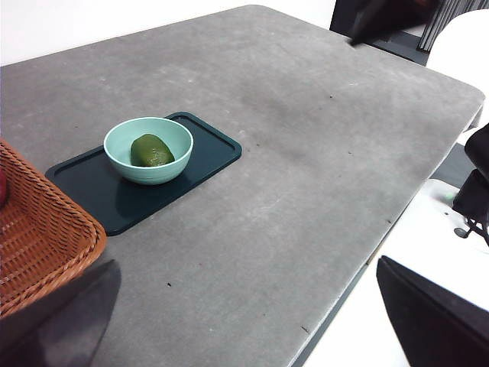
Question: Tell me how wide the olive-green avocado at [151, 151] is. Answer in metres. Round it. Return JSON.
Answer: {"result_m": 0.05}

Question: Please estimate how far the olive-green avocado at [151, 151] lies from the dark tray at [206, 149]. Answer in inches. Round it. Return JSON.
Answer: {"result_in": 4}

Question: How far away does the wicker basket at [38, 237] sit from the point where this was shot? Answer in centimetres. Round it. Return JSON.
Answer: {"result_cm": 41}

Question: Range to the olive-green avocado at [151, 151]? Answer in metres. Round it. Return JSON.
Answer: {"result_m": 0.50}

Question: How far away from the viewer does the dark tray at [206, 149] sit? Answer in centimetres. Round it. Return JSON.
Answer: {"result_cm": 58}

